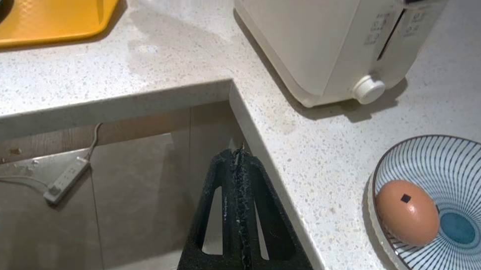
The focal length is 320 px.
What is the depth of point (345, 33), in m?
0.270
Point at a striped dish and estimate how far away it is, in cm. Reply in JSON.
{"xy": [470, 195], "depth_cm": 30.6}
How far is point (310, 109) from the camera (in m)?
0.364
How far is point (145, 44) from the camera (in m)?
0.412
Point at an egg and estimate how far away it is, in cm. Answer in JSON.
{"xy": [406, 211], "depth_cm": 25.5}
